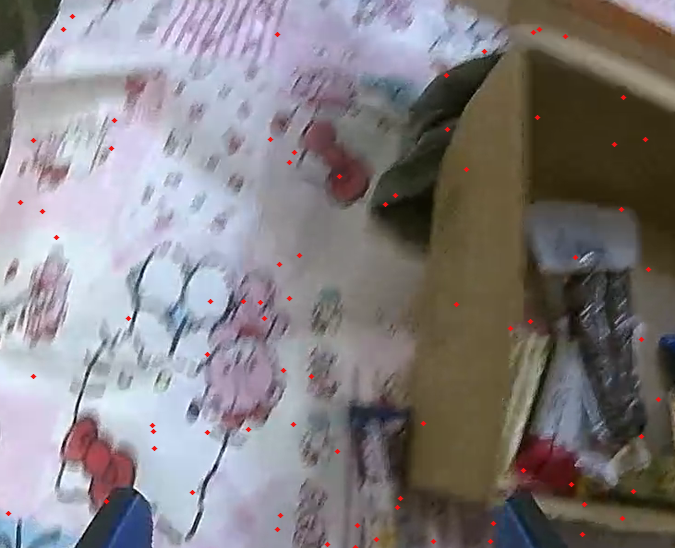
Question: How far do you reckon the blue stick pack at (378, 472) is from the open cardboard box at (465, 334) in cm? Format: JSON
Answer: {"answer_cm": 7.6}

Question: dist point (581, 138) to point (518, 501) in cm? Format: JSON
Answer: {"answer_cm": 21.3}

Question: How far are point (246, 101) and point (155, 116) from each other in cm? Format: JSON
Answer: {"answer_cm": 5.6}

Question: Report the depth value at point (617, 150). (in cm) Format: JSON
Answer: {"answer_cm": 26.3}

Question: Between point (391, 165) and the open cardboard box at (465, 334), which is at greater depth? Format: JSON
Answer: {"answer": "point (391, 165)"}

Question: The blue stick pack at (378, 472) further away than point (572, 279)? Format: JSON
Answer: {"answer": false}

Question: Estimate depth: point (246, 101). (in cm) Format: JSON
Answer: {"answer_cm": 33.4}

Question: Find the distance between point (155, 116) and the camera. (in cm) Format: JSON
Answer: {"answer_cm": 32.6}

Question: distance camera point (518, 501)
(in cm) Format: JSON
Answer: {"answer_cm": 10.3}

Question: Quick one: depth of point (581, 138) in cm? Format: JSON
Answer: {"answer_cm": 26.2}

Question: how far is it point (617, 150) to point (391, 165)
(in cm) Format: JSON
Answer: {"answer_cm": 12.2}

